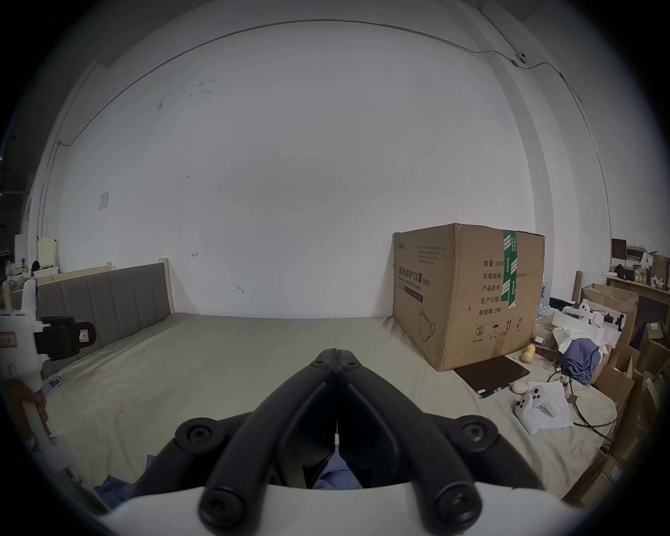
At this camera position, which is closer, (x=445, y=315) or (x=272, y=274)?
(x=445, y=315)

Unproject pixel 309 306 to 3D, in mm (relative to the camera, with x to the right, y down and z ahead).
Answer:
(-151, 222, 1148)

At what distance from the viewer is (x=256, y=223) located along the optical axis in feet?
3.56

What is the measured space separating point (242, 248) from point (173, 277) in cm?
60.6

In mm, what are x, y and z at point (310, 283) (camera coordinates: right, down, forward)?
(-139, 85, 1133)

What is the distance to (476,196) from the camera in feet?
3.60

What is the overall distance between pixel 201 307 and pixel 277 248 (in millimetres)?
685

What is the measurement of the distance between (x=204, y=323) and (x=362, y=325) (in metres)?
0.90

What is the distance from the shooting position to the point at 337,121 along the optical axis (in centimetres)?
102.2

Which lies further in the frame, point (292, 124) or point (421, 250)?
point (292, 124)

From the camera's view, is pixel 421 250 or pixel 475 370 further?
pixel 421 250

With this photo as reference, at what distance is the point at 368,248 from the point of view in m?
1.12

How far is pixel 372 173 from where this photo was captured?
1.07m

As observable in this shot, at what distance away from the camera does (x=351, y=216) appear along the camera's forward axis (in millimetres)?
1099

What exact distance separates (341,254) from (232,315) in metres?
0.80

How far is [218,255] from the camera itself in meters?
1.09

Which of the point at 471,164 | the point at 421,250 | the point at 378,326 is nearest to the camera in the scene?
the point at 421,250

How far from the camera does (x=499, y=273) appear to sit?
0.52m

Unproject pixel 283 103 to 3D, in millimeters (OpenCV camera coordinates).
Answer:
(-336, -1089, 992)

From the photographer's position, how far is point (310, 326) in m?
1.00

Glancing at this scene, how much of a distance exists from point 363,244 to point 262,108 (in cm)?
113.5

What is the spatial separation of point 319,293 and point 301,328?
0.814ft

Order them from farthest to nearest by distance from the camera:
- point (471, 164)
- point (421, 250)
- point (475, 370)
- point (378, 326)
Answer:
point (471, 164) → point (378, 326) → point (421, 250) → point (475, 370)
